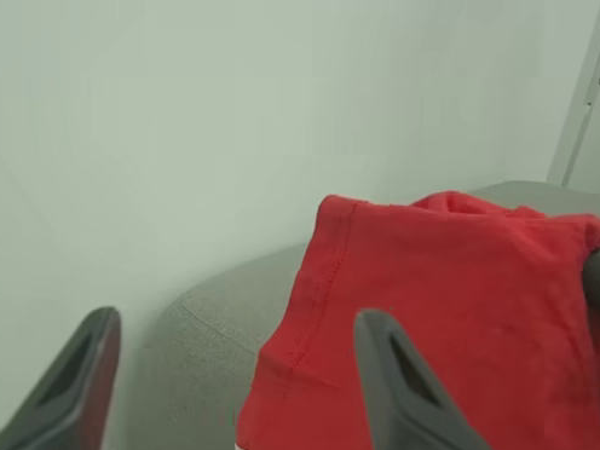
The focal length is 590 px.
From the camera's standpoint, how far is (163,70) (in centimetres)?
61.6

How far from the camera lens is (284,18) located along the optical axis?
734mm

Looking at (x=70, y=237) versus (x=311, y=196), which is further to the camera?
(x=311, y=196)

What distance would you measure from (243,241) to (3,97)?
1.264 ft

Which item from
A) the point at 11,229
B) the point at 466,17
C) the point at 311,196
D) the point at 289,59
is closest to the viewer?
the point at 11,229

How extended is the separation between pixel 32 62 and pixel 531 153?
55.34 inches

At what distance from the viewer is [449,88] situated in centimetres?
113.6

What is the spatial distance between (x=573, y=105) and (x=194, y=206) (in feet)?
4.272

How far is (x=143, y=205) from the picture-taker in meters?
0.648

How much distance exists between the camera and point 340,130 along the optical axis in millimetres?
899

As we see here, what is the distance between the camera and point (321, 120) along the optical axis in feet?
2.801

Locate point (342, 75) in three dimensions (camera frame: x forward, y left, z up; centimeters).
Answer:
(86.0, -5.9, 20.3)

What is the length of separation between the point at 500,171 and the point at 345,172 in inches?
27.53

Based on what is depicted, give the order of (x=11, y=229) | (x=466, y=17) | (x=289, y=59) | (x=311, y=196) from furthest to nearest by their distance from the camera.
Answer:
(x=466, y=17) > (x=311, y=196) > (x=289, y=59) > (x=11, y=229)

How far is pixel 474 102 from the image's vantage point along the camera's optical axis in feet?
4.081

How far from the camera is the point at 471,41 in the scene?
3.725 ft

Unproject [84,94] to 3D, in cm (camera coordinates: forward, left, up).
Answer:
(55.2, 20.1, 12.1)

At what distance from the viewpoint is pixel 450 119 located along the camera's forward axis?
3.905 feet

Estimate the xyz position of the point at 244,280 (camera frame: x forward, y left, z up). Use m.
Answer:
(0.678, 0.062, -0.065)

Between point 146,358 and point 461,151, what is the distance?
2.869 ft

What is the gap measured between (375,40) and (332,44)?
4.10 inches

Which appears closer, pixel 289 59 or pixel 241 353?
pixel 241 353
